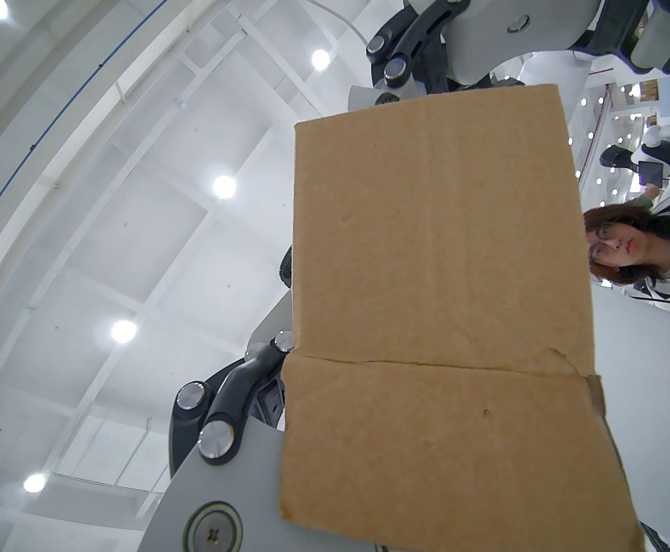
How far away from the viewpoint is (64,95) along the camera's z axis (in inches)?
125.92

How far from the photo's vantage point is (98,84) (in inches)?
128.54

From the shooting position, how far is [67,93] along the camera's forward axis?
320.8 cm
